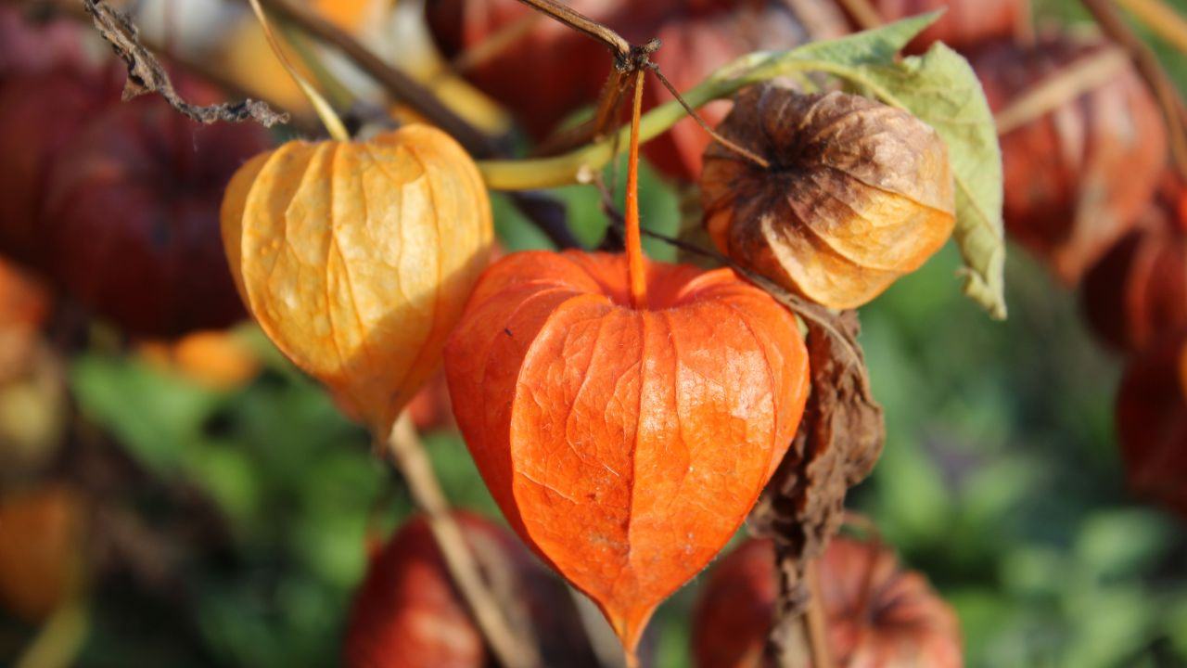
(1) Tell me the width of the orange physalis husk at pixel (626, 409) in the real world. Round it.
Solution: Approximately 4 centimetres
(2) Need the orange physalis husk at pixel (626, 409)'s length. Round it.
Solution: Approximately 8 centimetres
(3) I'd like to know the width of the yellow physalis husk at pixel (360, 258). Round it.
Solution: Approximately 4 centimetres
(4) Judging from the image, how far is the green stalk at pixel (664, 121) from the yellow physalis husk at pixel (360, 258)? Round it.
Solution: Approximately 5 centimetres
